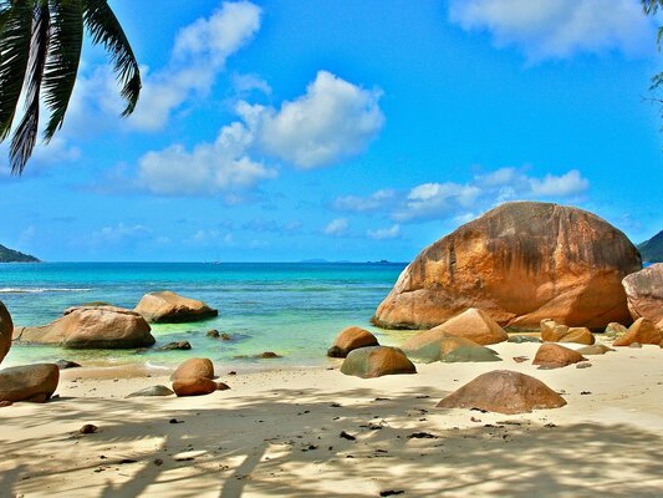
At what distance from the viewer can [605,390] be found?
7.44m

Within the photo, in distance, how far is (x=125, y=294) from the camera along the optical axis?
122 ft

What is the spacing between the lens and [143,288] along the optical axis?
4431cm

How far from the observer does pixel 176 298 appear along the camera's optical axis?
21.1 m

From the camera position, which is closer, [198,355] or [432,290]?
[198,355]

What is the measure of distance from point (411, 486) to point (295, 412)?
110 inches

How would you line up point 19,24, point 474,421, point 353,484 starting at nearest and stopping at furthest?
point 353,484
point 474,421
point 19,24

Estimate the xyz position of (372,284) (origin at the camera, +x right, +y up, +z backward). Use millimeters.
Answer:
(3355, -2910, -49688)

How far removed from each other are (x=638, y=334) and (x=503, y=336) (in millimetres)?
2672

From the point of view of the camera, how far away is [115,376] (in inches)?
418

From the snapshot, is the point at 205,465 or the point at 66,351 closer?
the point at 205,465

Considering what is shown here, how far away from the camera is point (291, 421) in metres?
6.13

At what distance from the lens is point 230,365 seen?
38.5 ft

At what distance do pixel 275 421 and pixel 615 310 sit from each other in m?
13.3

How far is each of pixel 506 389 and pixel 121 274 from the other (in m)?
76.8

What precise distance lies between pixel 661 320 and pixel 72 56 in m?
12.5

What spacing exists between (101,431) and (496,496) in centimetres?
376

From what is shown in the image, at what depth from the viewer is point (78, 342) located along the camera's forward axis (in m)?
14.6

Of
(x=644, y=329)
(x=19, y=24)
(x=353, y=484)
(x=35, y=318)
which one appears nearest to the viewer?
(x=353, y=484)

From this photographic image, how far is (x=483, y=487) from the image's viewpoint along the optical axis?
3.92 meters

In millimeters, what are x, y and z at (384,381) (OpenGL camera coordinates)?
(774, -1922, -8794)

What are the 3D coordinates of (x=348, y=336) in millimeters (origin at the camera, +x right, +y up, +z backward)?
(360, -1824, -12590)
